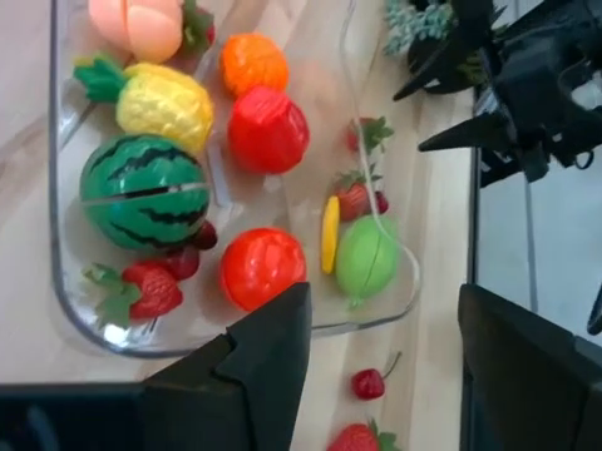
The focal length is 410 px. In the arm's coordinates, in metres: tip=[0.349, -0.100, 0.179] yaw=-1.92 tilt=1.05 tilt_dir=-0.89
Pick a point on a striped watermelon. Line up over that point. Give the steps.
Striped watermelon: at (146, 189)
Where the gripper would land: (162, 375)
Gap right in the image ≈ -0.044 m
Gap up in the image ≈ 0.072 m
Image right, in the arm's axes = (cos(yaw), sin(yaw)) = (cos(-1.92), sin(-1.92)) = (-0.342, -0.940)
Image up, in the arm's axes = (-sin(yaw), cos(yaw)) = (0.940, -0.342)
Move = gap right × image right + gap up × image up = -0.044 × (-0.342, -0.940) + 0.072 × (0.940, -0.342) = (0.083, 0.017) m
New position = tip + move = (0.349, -0.100) + (0.083, 0.017) = (0.432, -0.083) m
Distance to move = √(0.083² + 0.017²) = 0.085 m
Lined up before moving (within 0.02 m)? 0.085 ≥ 0.02, so no
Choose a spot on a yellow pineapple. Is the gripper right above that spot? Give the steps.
Yellow pineapple: at (166, 105)
Where the gripper would land: (162, 375)
Gap right in the image ≈ -0.045 m
Gap up in the image ≈ 0.133 m
Image right, in the arm's axes = (cos(yaw), sin(yaw)) = (cos(-1.92), sin(-1.92)) = (-0.342, -0.940)
Image up, in the arm's axes = (-sin(yaw), cos(yaw)) = (0.940, -0.342)
Move = gap right × image right + gap up × image up = -0.045 × (-0.342, -0.940) + 0.133 × (0.940, -0.342) = (0.140, -0.003) m
New position = tip + move = (0.349, -0.100) + (0.140, -0.003) = (0.489, -0.103) m
Distance to move = √(0.140² + (-0.003)²) = 0.140 m
Lined up (within 0.02 m)? 0.140 ≥ 0.02, so no
